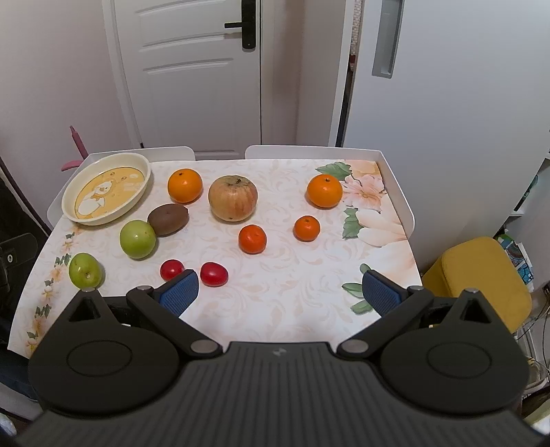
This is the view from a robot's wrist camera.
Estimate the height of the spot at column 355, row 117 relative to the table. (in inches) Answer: 2.8 in.
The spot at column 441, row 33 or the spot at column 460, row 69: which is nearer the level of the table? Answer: The spot at column 460, row 69.
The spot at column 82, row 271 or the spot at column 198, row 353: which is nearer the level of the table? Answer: The spot at column 82, row 271.
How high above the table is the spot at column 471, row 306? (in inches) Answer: 8.8 in.
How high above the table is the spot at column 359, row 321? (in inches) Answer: 0.0 in.
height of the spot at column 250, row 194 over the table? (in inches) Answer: 2.0 in.
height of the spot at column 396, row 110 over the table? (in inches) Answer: 3.9 in.
